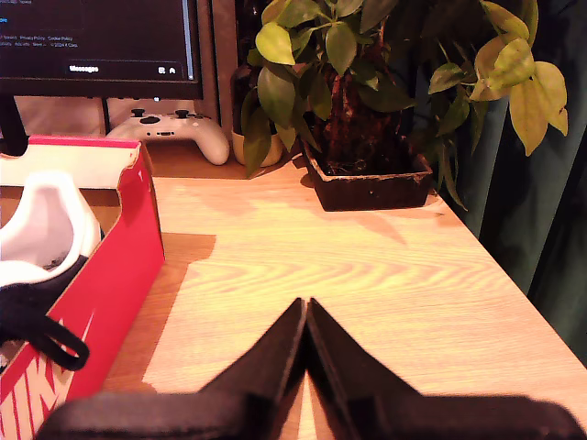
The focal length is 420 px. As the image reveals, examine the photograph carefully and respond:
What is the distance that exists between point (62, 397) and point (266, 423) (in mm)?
199

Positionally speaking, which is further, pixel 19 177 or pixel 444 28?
pixel 444 28

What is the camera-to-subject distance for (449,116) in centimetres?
41.2

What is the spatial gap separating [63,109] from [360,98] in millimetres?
409

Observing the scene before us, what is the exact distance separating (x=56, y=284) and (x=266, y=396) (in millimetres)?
180

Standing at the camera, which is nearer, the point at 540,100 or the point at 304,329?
the point at 304,329

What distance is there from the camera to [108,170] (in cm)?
27.6

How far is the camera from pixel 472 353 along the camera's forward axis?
29.2cm

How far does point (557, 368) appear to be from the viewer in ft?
0.925

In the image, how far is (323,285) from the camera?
1.144 feet

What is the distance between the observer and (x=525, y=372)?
279 mm

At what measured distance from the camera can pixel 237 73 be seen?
20.03 inches

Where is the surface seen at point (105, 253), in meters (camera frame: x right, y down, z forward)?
(-0.111, 0.019, 0.242)

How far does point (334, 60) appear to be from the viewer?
0.368 metres

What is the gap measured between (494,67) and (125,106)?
449 millimetres

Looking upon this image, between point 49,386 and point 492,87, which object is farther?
point 492,87

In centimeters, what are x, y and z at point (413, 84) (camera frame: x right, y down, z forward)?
(11.7, -13.9, 42.9)
